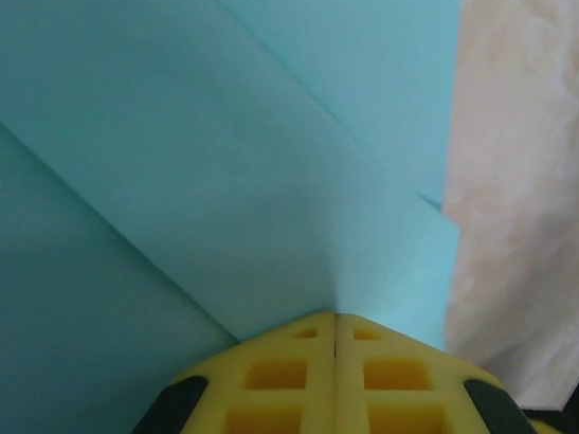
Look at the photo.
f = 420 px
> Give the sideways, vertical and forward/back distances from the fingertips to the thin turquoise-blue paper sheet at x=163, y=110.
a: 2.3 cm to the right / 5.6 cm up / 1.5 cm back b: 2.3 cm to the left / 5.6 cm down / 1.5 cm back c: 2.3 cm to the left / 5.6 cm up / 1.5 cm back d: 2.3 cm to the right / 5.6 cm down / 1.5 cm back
c
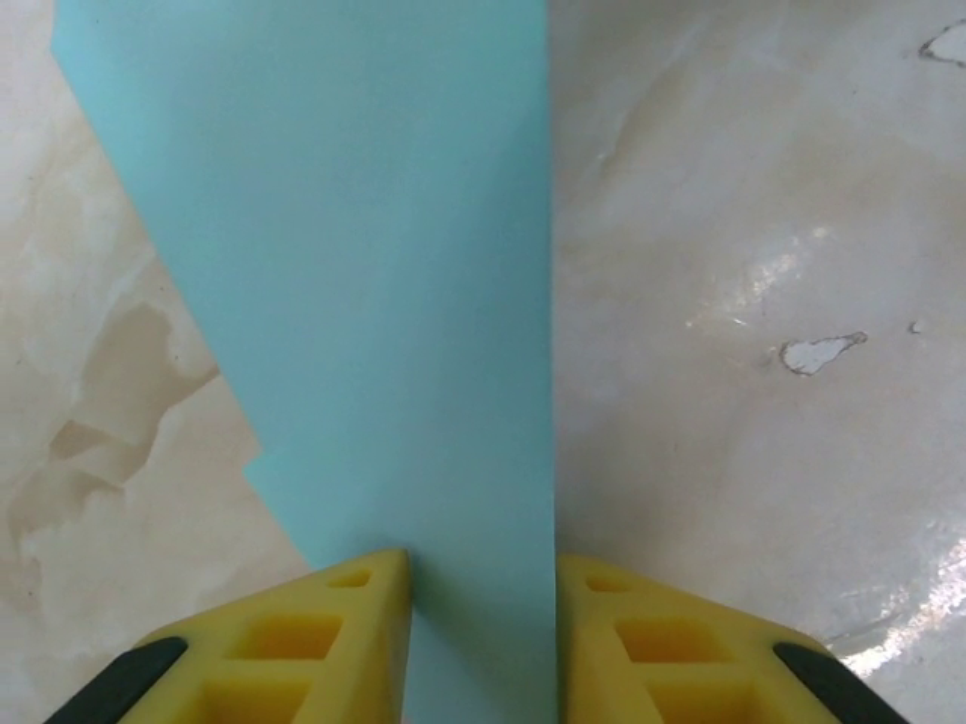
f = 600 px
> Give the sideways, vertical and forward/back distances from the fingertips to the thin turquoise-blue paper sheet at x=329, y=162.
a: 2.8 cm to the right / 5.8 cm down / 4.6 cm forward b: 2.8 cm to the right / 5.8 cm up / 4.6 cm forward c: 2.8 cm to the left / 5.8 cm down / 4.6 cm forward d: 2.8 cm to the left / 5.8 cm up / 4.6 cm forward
d
